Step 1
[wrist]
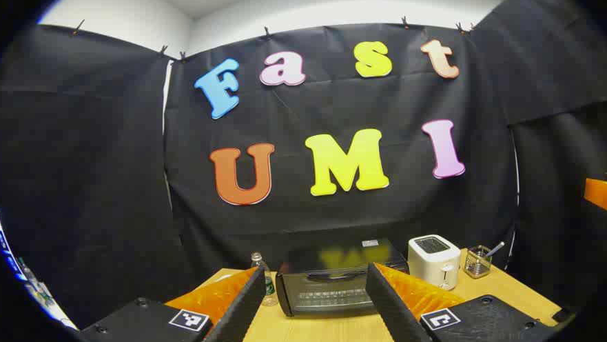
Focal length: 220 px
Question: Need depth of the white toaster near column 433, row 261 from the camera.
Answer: Roughly 436mm.

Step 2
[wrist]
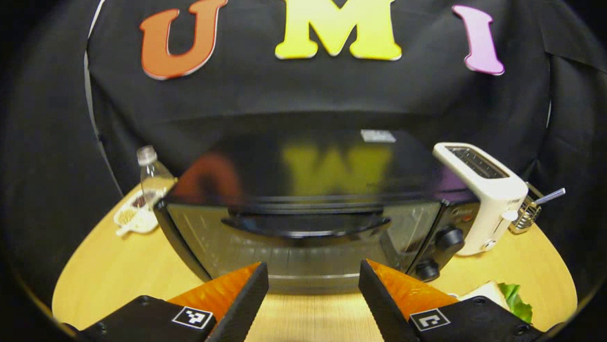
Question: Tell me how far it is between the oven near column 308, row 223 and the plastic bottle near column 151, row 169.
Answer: That's roughly 242mm.

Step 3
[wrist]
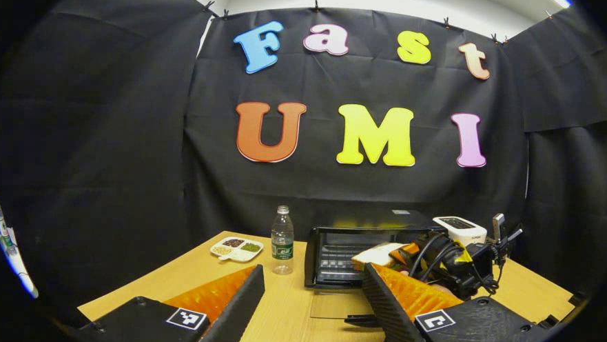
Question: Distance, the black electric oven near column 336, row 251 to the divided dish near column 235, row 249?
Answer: Close to 304mm.

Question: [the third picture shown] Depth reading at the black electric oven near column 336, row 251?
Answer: Maybe 586mm.

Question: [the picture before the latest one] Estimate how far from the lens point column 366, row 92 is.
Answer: Maybe 510mm.

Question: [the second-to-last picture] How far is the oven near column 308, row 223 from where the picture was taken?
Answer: It's about 159mm away.

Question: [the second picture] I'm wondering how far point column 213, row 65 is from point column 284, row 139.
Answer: That's roughly 383mm.

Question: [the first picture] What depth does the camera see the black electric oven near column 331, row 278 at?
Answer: The black electric oven near column 331, row 278 sits about 432mm away.

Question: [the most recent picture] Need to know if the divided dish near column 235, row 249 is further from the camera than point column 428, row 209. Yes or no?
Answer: no

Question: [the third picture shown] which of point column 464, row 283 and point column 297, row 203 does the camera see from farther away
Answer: It's point column 297, row 203.

